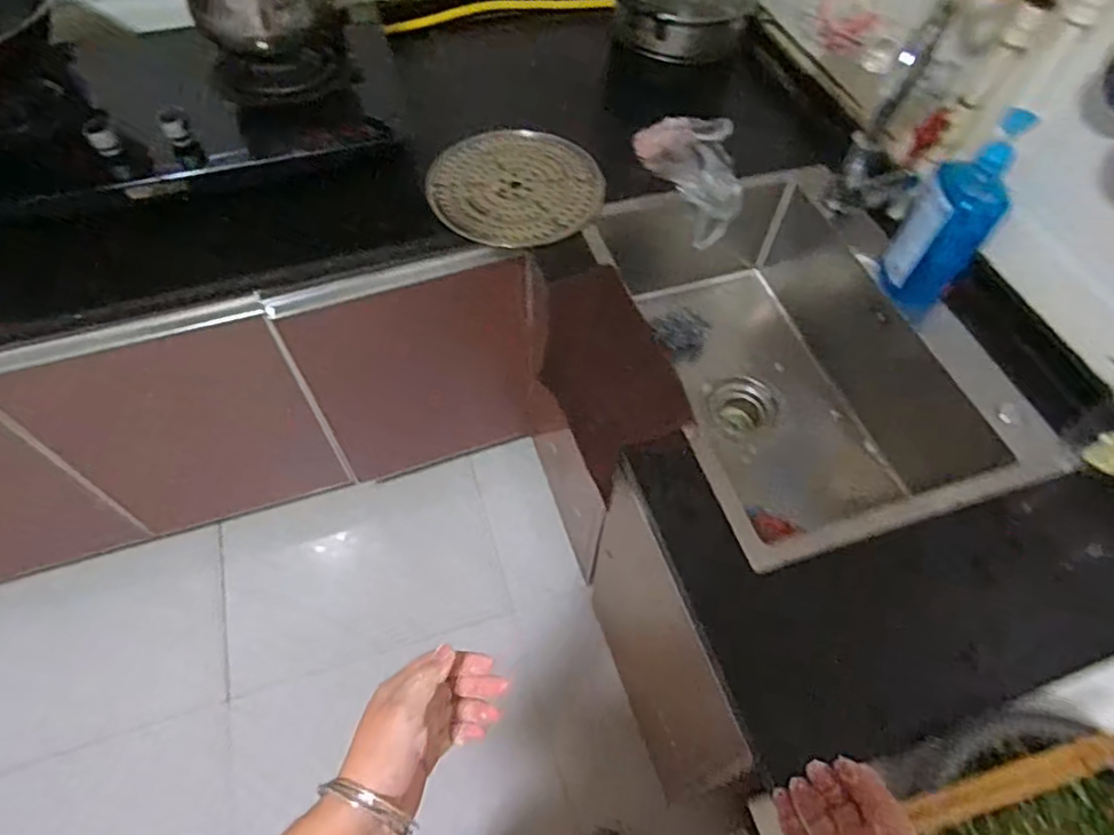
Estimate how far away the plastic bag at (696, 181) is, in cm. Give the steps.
Endpoints: (698, 118), (698, 249)
Actual size: about 21.2 cm
Size in pixels = 249 - 118 = 131 px
Focal length: about 660 px
Depth = focal length * actual size / size in pixels = 660 * 21.2 / 131 = 106.8 cm
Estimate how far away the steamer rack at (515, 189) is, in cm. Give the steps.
Endpoints: (424, 189), (606, 189)
Actual size: about 28.6 cm
Size in pixels = 606 - 424 = 182 px
Depth = focal length * actual size / size in pixels = 660 * 28.6 / 182 = 103.7 cm
